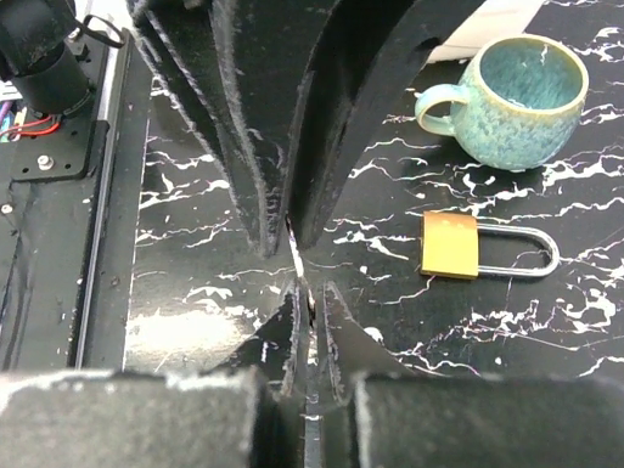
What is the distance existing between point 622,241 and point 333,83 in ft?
1.309

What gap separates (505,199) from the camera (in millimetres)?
429

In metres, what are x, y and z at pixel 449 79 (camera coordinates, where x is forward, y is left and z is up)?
(0.497, -0.145, 0.163)

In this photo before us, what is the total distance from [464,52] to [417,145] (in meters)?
0.120

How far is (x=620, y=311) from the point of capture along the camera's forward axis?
0.378m

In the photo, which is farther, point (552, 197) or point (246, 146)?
point (552, 197)

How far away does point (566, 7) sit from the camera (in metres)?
0.545

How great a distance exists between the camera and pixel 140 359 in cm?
37.5

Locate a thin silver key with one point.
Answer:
(297, 255)

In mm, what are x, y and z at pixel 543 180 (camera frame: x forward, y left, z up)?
(437, -215, 50)

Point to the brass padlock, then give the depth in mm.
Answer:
(451, 244), 392 mm

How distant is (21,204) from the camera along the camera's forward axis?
0.439 metres

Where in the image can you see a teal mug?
(520, 96)

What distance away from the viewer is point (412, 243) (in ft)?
1.351

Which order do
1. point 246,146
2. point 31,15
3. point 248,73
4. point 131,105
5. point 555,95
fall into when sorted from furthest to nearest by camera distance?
point 131,105
point 555,95
point 31,15
point 246,146
point 248,73

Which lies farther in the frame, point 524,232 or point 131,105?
point 131,105

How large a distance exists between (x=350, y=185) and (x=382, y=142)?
0.058m

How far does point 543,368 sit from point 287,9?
366 millimetres

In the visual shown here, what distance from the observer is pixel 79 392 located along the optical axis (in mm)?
34

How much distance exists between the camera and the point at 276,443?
0.051m
